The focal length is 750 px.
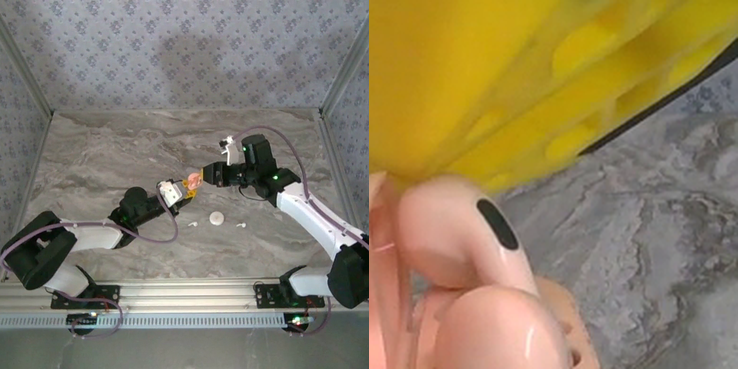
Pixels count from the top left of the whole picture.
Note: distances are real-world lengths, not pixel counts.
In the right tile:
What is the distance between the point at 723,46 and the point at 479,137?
0.054 metres

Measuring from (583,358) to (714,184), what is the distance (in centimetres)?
46.2

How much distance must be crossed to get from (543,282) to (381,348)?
24 mm

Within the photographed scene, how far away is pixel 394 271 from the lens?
0.287 feet

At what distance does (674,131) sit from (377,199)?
21.44 inches

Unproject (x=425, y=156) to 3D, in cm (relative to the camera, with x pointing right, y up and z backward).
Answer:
(-1.5, 0.3, -8.8)

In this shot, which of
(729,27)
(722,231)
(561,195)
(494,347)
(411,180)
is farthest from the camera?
(561,195)

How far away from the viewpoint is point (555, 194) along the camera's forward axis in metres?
0.562

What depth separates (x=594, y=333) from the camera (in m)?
0.405

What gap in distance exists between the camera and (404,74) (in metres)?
0.084

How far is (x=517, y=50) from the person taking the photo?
77 mm

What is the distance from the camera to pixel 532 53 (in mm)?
79

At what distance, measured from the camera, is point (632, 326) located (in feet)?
1.324

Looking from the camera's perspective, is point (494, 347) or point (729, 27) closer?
point (494, 347)

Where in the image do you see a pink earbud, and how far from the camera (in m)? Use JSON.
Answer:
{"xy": [453, 225], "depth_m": 0.084}

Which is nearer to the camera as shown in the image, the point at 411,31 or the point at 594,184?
the point at 411,31

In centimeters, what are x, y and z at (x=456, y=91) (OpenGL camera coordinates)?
(-1.1, 1.0, -8.2)

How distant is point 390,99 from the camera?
8.7cm
